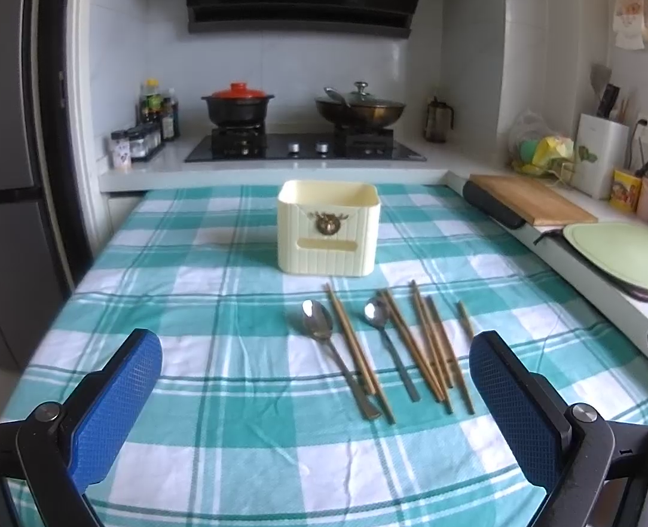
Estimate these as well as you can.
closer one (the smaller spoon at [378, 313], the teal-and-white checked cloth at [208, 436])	the teal-and-white checked cloth
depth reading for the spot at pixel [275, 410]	37.2 centimetres
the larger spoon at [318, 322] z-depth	48.4 centimetres
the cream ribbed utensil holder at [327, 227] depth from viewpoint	57.0 centimetres
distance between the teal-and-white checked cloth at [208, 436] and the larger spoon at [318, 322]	21.2 centimetres
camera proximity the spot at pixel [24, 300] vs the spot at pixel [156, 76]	the spot at pixel [24, 300]
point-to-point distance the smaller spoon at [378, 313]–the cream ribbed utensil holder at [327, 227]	15.5 centimetres
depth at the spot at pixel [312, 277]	61.1 centimetres
